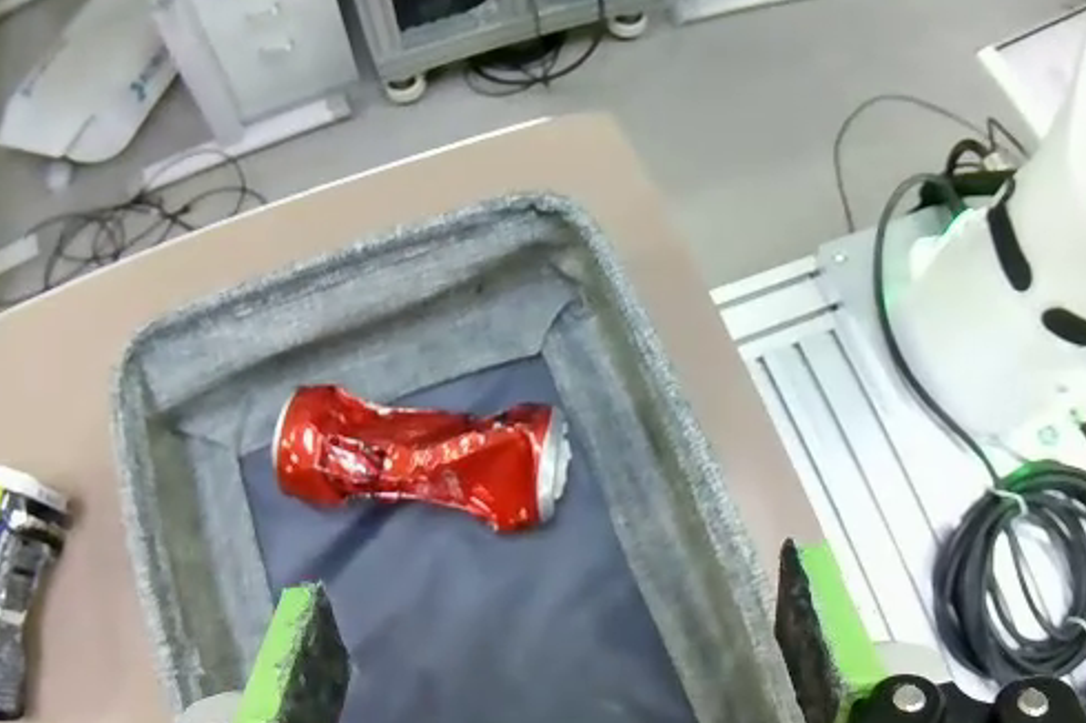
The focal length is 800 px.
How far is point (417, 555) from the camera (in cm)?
36.0
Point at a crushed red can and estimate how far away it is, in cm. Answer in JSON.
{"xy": [413, 457], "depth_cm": 33.6}
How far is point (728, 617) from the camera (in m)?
0.329
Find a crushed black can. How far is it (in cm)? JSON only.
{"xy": [1, 582], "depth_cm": 32.3}
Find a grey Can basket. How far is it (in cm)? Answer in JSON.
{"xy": [145, 475], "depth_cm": 31.2}
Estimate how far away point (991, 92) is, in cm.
157.0
